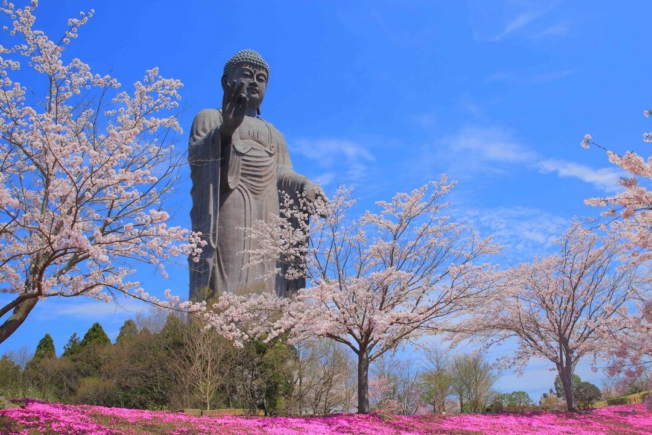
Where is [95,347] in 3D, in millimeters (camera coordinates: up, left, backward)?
(-5649, 10025, -23906)

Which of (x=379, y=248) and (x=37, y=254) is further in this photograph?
(x=379, y=248)

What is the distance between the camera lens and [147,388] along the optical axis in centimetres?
1731

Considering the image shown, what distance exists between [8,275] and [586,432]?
12567 millimetres

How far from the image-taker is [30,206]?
840cm

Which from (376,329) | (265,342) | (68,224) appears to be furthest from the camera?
(265,342)

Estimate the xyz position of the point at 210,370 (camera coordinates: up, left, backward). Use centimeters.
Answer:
(-399, 302, -1425)

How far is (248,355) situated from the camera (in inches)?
612

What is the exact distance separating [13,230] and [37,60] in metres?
2.62

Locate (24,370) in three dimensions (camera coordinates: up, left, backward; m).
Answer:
(-6.62, 13.06, -23.85)

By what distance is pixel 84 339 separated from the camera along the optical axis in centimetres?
2664

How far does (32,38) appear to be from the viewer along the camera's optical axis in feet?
27.5

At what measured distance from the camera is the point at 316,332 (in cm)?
1206

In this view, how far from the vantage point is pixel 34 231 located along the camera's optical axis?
7.87 m

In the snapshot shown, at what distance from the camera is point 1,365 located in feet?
75.9

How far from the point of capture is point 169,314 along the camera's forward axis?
16651mm

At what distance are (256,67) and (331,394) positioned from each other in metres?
12.5

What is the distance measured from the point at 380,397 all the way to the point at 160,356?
12.3 meters

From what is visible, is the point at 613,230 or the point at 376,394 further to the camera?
the point at 376,394

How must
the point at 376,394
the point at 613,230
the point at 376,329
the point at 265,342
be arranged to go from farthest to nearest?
1. the point at 376,394
2. the point at 613,230
3. the point at 265,342
4. the point at 376,329

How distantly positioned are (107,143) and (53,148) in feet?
2.67

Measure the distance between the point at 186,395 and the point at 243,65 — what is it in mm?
12273

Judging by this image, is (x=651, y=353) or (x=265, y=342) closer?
(x=651, y=353)
